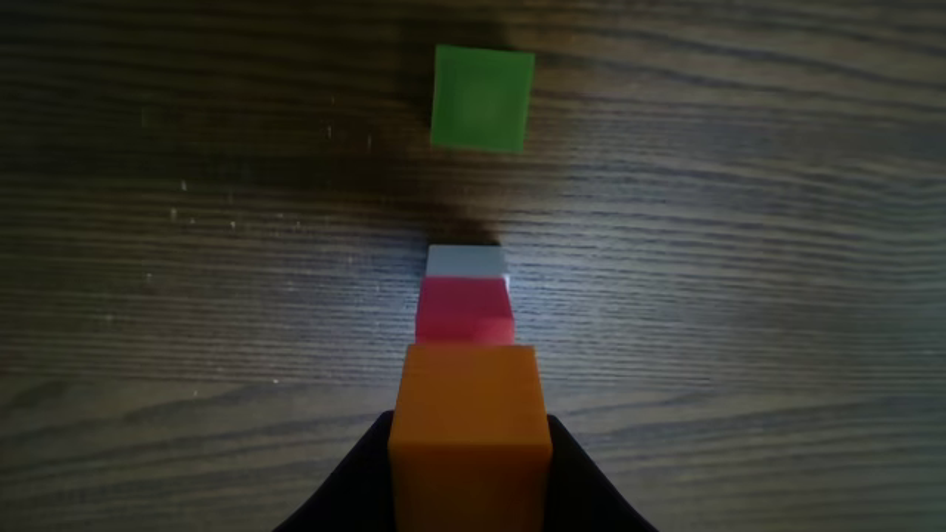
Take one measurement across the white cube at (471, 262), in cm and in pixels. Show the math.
Real size ≈ 2.7 cm
Opposite edges: (429, 255), (506, 268)
Size in the image = √((506 − 429)² + (268 − 255)²) = 78 px
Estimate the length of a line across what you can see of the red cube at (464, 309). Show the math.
Real size ≈ 2.5 cm
Opposite edges: (419, 309), (512, 311)
Size in the image = √((512 − 419)² + (311 − 309)²) = 93 px
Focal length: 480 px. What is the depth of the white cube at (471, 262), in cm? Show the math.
Distance from the camera = focal length × real size ÷ size in the image = 480 × 2.7 ÷ 78 = 16.6 cm
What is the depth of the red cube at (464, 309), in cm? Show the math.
Distance from the camera = focal length × real size ÷ size in the image = 480 × 2.5 ÷ 93 = 12.9 cm
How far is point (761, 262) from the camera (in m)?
0.18
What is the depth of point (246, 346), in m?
0.18
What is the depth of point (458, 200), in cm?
16.5
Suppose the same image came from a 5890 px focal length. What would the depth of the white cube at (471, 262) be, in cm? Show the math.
Distance from the camera = focal length × real size ÷ size in the image = 5890 × 2.7 ÷ 78 = 203.9 cm
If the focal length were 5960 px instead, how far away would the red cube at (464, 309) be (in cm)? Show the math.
Distance from the camera = focal length × real size ÷ size in the image = 5960 × 2.5 ÷ 93 = 160.2 cm
